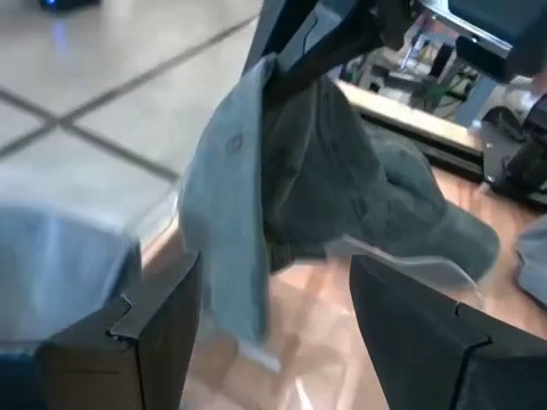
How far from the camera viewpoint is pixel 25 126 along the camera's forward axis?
1728 millimetres

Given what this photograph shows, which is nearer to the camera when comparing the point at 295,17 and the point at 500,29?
the point at 500,29

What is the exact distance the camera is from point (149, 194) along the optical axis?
1596 millimetres

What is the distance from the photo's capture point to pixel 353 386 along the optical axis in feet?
1.063

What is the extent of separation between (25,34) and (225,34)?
1446 mm

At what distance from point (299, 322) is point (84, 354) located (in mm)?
333

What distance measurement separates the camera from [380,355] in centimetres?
8.8

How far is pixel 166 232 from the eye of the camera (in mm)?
391

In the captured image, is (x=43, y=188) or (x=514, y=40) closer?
(x=514, y=40)

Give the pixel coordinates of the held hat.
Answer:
(335, 177)

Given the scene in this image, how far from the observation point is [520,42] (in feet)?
0.452

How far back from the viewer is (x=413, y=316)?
7.4 centimetres

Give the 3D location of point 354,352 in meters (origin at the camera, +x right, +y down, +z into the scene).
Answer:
(0.076, 0.138, 0.347)

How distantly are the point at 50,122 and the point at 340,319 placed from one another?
1.928 m

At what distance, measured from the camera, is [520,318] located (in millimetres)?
418

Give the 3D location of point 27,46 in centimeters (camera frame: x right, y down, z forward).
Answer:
(-157.1, -101.8, 225.7)

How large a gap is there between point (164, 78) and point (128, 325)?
2508 millimetres
